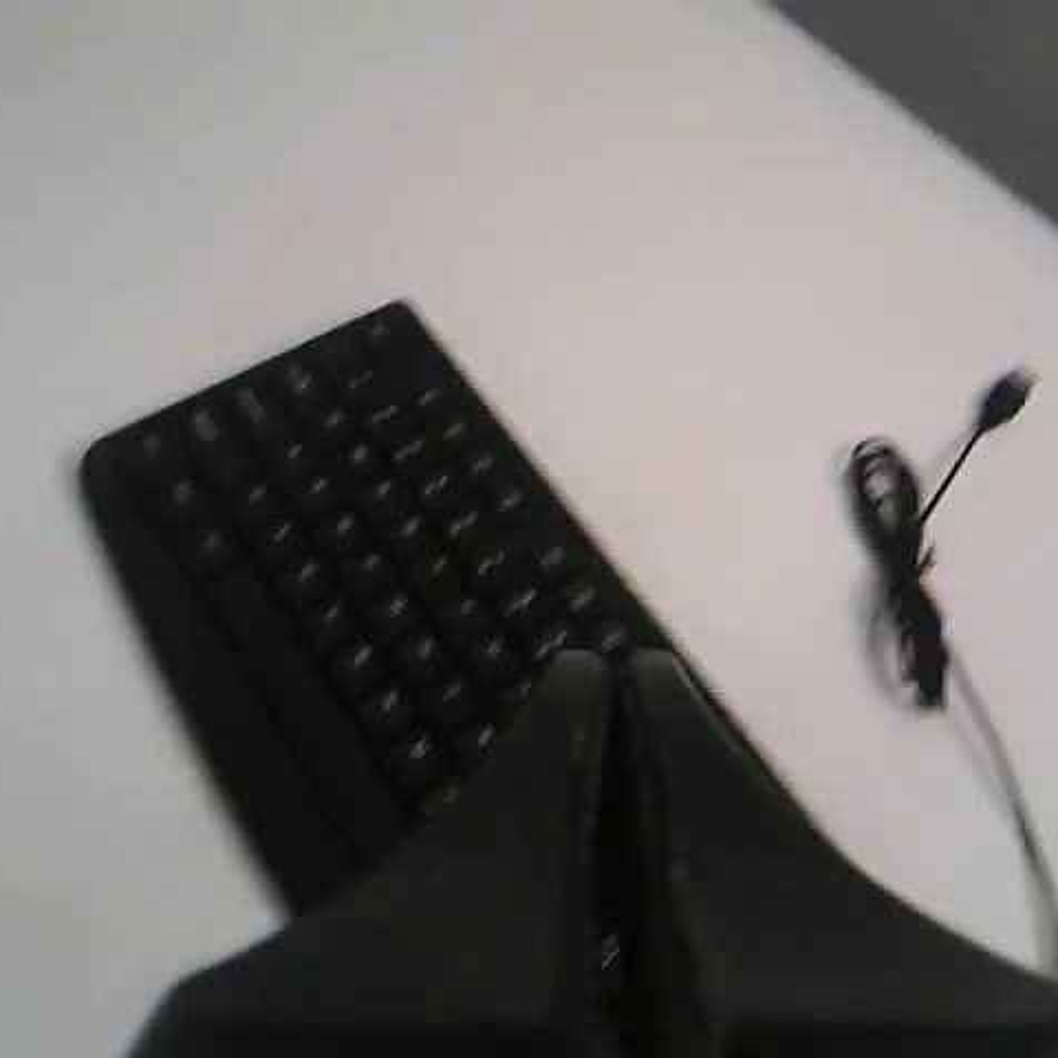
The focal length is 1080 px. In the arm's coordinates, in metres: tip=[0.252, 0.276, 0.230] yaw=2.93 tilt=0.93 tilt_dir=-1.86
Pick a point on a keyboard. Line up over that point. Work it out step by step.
Keyboard: pixel (353, 571)
Going straight down, the gripper lands at: (498, 1043)
Gap right in the picture ≈ -0.061 m
Gap up in the picture ≈ 0.144 m
Picture right, in the arm's axes = (cos(yaw), sin(yaw)) = (cos(2.93), sin(2.93)) = (-0.978, 0.210)
Picture up, in the arm's axes = (-sin(yaw), cos(yaw)) = (-0.210, -0.978)
Move = gap right × picture right + gap up × picture up = -0.061 × (-0.978, 0.210) + 0.144 × (-0.210, -0.978) = (0.029, -0.154) m
New position = tip + move = (0.252, 0.276) + (0.029, -0.154) = (0.281, 0.122) m
Distance to move = √(0.029² + (-0.154)²) = 0.157 m
Lined up before moving (within 0.02 m)? 0.157 ≥ 0.02, so no
